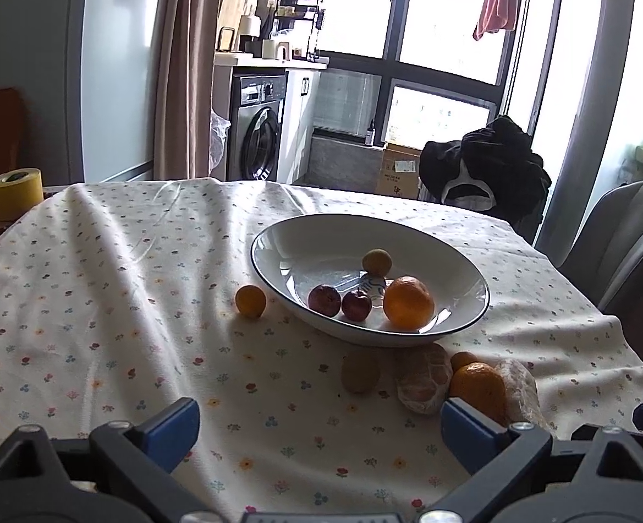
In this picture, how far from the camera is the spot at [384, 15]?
approx. 2.54 metres
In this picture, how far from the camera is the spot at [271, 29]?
approx. 2.63 metres
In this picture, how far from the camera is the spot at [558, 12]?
approx. 1.51 metres
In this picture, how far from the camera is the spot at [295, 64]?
approx. 2.13 metres
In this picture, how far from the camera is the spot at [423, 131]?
approx. 2.86 metres
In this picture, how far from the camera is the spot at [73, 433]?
approx. 0.20 metres
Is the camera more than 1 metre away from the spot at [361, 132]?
yes
